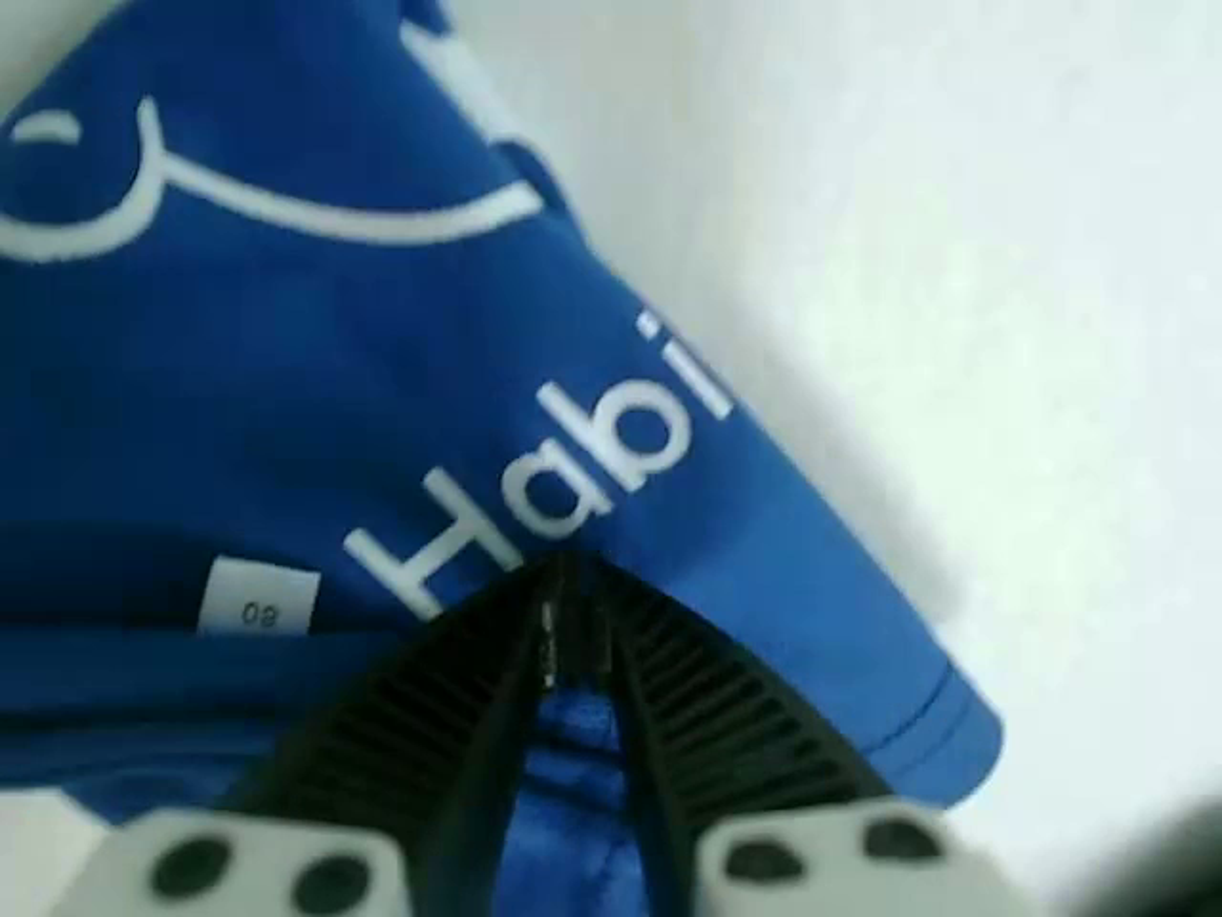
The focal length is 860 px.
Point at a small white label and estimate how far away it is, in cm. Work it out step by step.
Position in the image: (260, 600)
Edge pixels: (205, 593), (312, 610)
Span in pixels = √((312 - 205)² + (610 - 593)²) = 108 px
True span ≈ 1.6 cm
Depth = focal length · true span / span in pixels = 860 · 1.6 / 108 = 12.7 cm
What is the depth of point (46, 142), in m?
0.10
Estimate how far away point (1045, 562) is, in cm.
14.8
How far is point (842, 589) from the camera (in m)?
0.14
